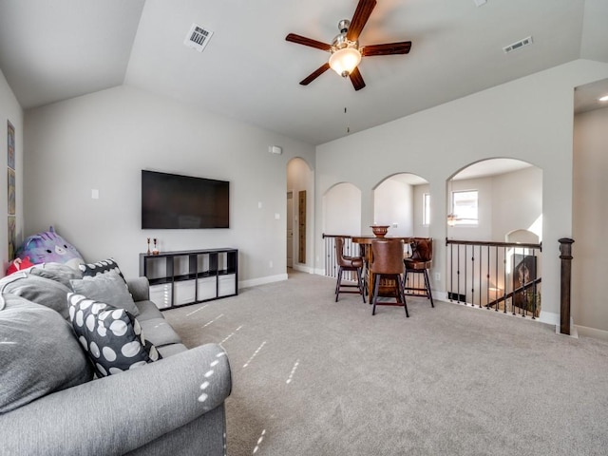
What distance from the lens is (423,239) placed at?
4074 millimetres

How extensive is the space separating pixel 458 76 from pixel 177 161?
4.19 meters

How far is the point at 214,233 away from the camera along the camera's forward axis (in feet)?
14.9

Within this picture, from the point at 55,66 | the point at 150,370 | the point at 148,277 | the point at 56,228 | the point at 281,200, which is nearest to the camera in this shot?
the point at 150,370

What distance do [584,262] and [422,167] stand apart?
256 cm

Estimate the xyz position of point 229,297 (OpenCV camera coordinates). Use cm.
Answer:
(-121, 113, 423)

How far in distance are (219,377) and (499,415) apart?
176cm

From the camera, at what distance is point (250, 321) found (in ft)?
10.5

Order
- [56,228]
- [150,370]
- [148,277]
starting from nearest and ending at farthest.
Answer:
[150,370] < [56,228] < [148,277]

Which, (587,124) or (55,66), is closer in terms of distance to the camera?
(55,66)

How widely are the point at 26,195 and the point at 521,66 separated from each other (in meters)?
6.07

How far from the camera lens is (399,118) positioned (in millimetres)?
4707

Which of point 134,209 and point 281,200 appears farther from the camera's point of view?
point 281,200

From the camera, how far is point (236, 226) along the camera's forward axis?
484 centimetres

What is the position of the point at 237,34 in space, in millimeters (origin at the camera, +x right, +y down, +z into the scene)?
(-680, -1991, 2691)

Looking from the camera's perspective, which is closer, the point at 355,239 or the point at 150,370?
the point at 150,370

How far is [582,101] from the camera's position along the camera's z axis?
3.38m

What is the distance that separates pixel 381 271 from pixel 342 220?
3904 mm

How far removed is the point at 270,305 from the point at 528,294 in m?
7.48

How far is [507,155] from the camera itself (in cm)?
355

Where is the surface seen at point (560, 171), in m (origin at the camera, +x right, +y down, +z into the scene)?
(3.09, -0.68, 3.14)

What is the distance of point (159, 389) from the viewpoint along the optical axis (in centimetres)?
90

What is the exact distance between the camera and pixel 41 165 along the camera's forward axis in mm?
3100
